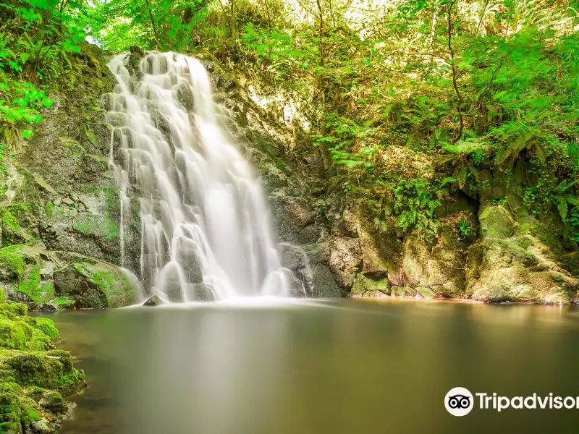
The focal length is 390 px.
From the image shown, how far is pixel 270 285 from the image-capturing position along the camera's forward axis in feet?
30.2

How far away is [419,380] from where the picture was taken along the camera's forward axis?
3.43 meters

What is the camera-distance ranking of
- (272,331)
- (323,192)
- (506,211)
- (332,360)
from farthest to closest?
(323,192) → (506,211) → (272,331) → (332,360)

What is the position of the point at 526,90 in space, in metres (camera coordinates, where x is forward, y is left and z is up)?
(9.38, -5.65, 3.03)

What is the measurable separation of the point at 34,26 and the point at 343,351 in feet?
31.8

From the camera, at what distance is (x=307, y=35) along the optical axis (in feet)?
42.5

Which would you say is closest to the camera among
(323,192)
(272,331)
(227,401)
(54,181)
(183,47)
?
(227,401)

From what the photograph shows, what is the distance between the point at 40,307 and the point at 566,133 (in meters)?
12.1

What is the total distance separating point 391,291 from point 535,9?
27.6ft

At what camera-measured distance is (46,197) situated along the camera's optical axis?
25.2ft

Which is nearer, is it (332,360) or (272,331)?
(332,360)

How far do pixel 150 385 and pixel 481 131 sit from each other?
34.3 ft

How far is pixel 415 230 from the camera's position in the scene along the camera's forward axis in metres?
9.96

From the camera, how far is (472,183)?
1005 centimetres

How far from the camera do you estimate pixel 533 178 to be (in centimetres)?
993

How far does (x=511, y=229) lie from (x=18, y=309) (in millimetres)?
9747

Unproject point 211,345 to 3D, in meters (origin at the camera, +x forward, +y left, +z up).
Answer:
(4.60, 0.93, -1.53)

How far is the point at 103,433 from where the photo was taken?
238 centimetres

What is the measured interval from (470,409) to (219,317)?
4209mm

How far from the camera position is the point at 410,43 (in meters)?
12.6

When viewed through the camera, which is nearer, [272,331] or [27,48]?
[272,331]

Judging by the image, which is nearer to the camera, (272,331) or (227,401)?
(227,401)

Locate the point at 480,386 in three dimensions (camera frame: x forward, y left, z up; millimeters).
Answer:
(3317, -1617, -1435)
